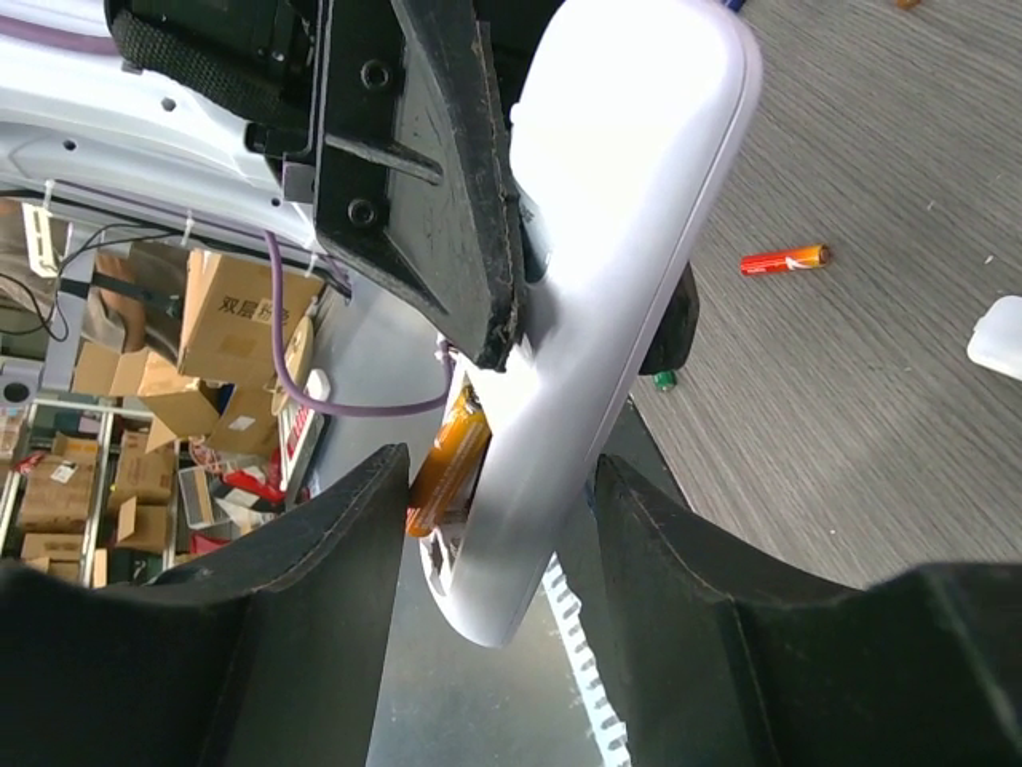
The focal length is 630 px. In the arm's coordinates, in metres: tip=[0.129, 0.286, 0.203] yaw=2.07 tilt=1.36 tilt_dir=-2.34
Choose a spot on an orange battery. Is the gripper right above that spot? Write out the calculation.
Orange battery: at (447, 464)
Spot straight below the gripper: (501, 458)
Offset right in the image ~ 0.003 m
Offset up in the image ~ -0.004 m
Image right, in the arm's axes = (cos(yaw), sin(yaw)) = (cos(2.07), sin(2.07)) = (-0.479, 0.878)
Image up, in the arm's axes = (-sin(yaw), cos(yaw)) = (-0.878, -0.479)
Move = offset right * image right + offset up * image up = 0.003 * (-0.479, 0.878) + (-0.004) * (-0.878, -0.479) = (0.002, 0.005) m
New position = tip + move = (0.129, 0.286) + (0.002, 0.005) = (0.131, 0.291) m
Length of the move = sqrt(0.002**2 + 0.005**2) = 0.005 m
Lined up (within 0.02 m)? 0.005 < 0.02, so yes
